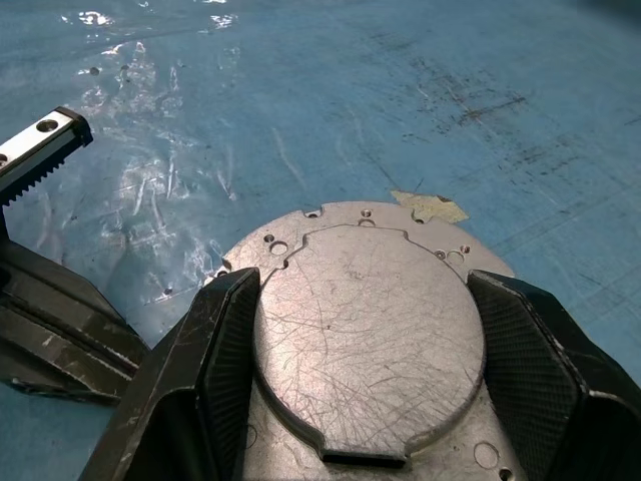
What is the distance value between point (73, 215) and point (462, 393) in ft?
0.55

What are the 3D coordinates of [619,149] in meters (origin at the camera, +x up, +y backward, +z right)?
(0.053, -0.221, 0.171)

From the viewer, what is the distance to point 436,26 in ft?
1.00

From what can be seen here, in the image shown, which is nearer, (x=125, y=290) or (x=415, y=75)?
(x=125, y=290)

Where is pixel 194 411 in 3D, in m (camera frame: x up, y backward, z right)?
(-0.027, -0.062, -0.019)

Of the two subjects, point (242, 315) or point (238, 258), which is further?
point (238, 258)

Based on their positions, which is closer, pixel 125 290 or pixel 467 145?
pixel 125 290

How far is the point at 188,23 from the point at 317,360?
293 millimetres

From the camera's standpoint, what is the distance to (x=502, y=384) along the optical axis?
0.08 meters

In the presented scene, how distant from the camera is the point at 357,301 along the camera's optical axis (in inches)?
3.81

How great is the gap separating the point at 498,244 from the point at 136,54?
0.824ft

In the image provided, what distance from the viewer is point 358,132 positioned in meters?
0.22

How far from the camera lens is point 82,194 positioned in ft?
0.59

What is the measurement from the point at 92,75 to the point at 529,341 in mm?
274

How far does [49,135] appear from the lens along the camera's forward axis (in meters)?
0.13

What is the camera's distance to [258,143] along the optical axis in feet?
0.69

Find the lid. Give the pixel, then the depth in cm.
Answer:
(366, 332), 9.1 cm

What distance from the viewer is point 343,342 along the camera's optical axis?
0.09 meters
